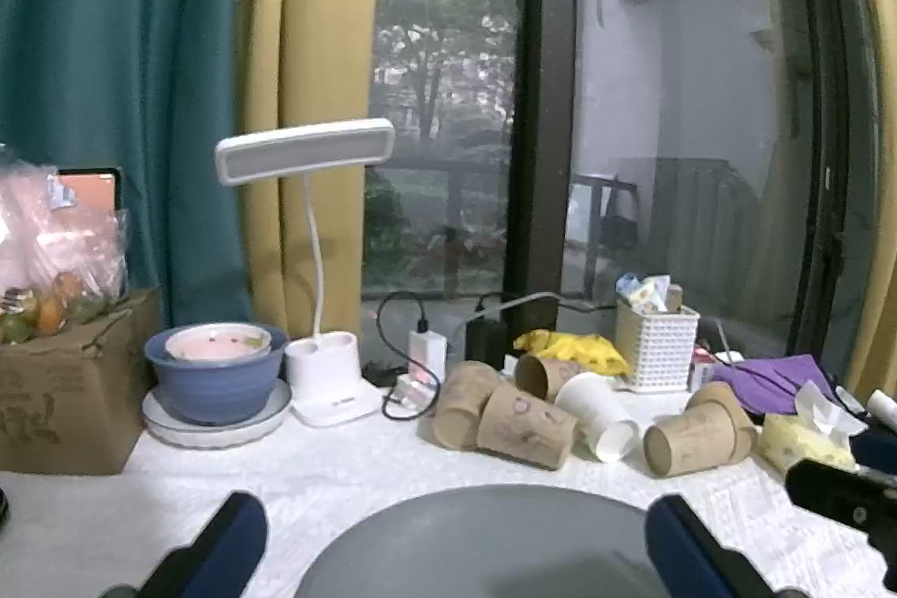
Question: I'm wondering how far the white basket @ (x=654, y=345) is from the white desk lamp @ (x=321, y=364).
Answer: ~440 millimetres

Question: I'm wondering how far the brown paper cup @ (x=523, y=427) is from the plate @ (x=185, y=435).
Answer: ~337 millimetres

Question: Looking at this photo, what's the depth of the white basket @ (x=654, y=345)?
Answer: ~628 millimetres

